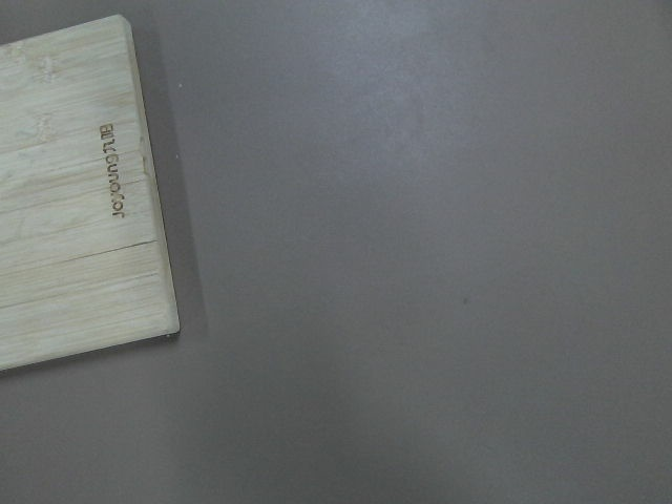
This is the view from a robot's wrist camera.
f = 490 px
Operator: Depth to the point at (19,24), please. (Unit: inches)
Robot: 15.0 inches
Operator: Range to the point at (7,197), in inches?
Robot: 13.9 inches
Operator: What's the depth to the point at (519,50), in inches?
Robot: 13.8 inches
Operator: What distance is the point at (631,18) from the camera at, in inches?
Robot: 13.6 inches
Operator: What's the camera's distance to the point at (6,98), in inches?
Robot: 14.3 inches
